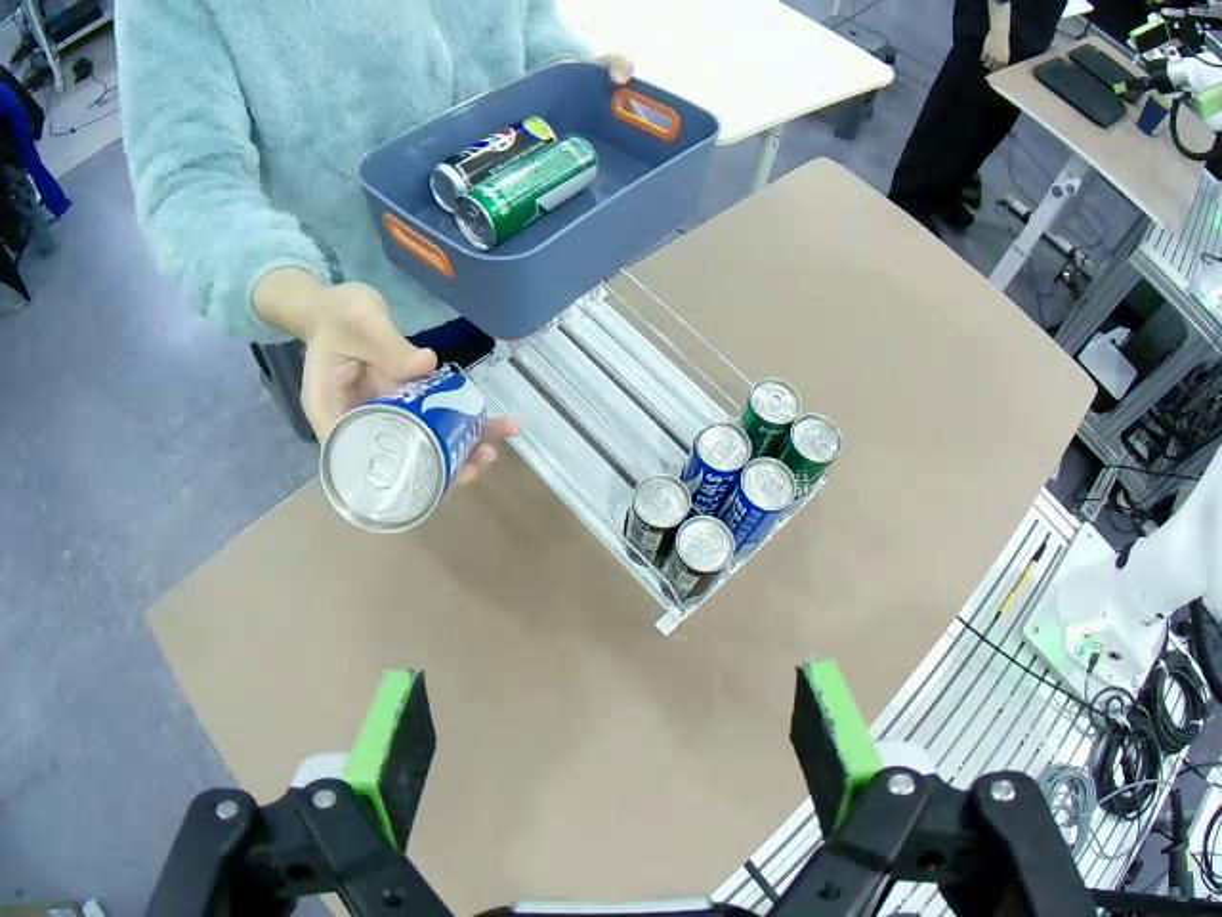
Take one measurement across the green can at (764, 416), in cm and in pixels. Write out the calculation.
True size ≈ 4.5 cm
Edges: (747, 407), (789, 430)
Size in pixels = √((789 − 747)² + (430 − 407)²) = 48 px
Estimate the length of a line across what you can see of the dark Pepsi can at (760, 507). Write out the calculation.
True size ≈ 4.5 cm
Edges: (737, 490), (777, 520)
Size in pixels = √((777 − 737)² + (520 − 490)²) = 50 px
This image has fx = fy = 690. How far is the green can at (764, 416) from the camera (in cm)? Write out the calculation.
Distance = focal length × true size / size in pixels = 690 × 4.5 / 48 = 64.7 cm
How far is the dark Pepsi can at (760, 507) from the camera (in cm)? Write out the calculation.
Distance = focal length × true size / size in pixels = 690 × 4.5 / 50 = 62.1 cm
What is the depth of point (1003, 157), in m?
2.654
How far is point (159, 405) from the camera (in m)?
1.697
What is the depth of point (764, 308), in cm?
87.1
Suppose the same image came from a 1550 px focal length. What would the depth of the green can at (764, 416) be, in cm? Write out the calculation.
Distance = focal length × true size / size in pixels = 1550 × 4.5 / 48 = 145.3 cm
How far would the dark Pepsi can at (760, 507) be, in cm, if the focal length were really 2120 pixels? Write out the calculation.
Distance = focal length × true size / size in pixels = 2120 × 4.5 / 50 = 190.8 cm
